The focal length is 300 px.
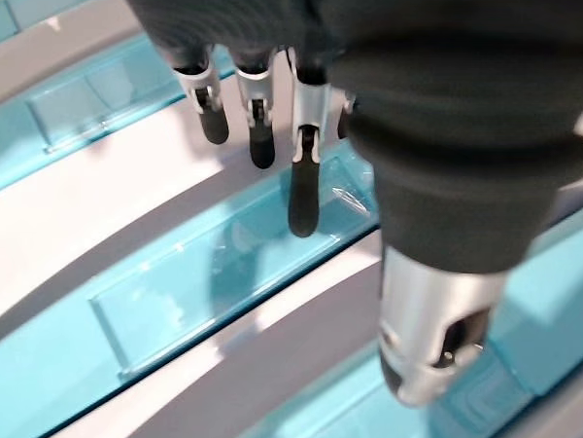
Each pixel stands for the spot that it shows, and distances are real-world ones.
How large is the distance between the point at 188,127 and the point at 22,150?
3.81 inches

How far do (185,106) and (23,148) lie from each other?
0.096m

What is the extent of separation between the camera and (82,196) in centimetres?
16.4

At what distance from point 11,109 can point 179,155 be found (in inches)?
4.37

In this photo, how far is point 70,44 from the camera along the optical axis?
21.7 centimetres

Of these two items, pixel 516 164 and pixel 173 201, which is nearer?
pixel 516 164

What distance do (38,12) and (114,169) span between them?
17.1 cm

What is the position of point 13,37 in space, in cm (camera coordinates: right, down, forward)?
(-20.4, -13.2, 22.5)

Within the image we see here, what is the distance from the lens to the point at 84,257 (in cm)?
15.0

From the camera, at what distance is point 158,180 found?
167 millimetres

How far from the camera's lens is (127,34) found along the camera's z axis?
0.216 metres

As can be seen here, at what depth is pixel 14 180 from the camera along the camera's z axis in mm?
168

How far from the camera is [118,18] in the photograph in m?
0.226

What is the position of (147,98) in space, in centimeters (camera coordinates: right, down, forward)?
(-8.8, -7.2, 18.7)

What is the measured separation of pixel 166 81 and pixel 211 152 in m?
0.060

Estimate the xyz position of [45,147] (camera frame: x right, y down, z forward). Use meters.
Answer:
(-0.144, -0.041, 0.175)

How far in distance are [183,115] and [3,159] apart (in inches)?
4.19

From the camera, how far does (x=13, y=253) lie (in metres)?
0.152

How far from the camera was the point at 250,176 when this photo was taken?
166 millimetres
